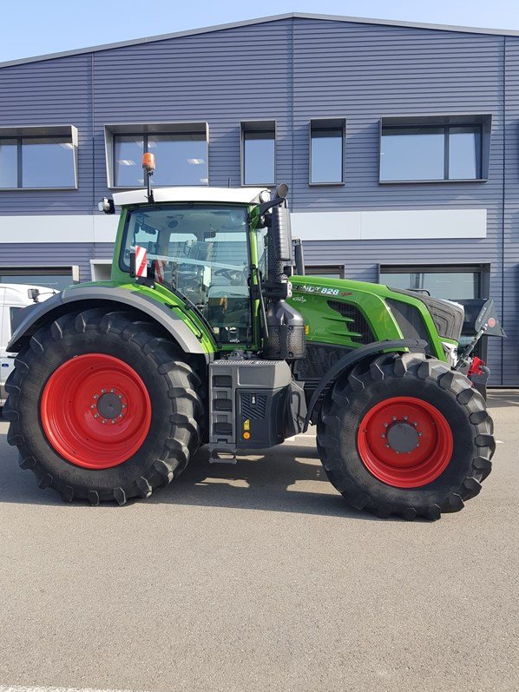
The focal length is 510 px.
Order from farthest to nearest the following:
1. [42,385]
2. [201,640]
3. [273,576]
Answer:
1. [42,385]
2. [273,576]
3. [201,640]

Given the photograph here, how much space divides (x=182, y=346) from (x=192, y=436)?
70cm

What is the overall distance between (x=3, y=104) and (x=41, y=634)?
13248 millimetres

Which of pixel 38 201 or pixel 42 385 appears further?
pixel 38 201

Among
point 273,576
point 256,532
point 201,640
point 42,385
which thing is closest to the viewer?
point 201,640

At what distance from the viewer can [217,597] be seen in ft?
8.73

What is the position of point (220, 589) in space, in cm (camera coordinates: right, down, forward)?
(-21, 131, 274)

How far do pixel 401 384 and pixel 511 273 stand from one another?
9.52m

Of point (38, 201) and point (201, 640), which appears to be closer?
point (201, 640)

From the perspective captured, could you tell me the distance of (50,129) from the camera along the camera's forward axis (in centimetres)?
1225

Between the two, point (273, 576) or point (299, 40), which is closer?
point (273, 576)

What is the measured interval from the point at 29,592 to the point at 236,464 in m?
2.65

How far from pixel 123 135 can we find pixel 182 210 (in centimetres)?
933

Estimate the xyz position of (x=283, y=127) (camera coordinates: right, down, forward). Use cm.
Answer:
(56, -509, 1190)

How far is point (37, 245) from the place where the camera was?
12.2 m

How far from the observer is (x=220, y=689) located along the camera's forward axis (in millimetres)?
2007

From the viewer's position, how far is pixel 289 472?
4893mm

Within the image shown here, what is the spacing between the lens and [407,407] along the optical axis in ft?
12.5

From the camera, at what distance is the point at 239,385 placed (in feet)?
13.1

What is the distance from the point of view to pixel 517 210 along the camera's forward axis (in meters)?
11.7

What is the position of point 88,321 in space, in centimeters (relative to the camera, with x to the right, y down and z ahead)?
(-136, -19, 407)

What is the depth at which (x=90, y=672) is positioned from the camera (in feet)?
6.92

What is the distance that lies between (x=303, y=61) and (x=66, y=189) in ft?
20.7
